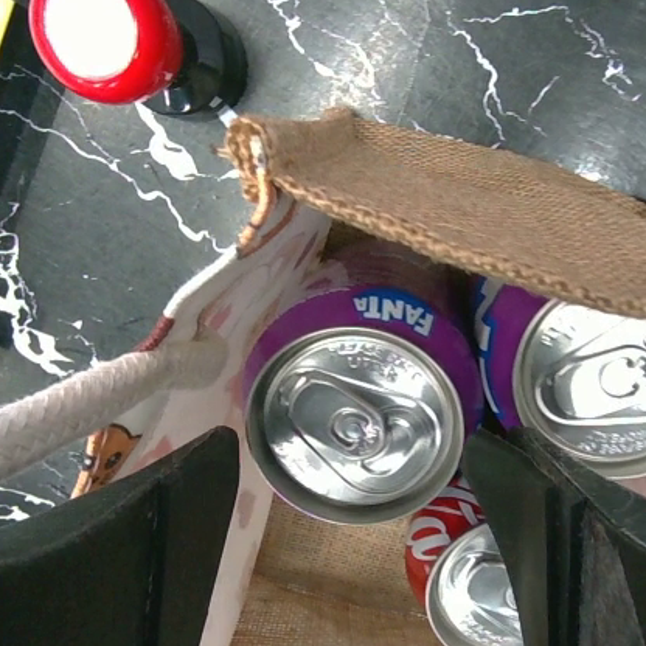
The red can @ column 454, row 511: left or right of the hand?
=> Right
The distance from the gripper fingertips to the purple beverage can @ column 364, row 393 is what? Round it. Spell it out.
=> One centimetre
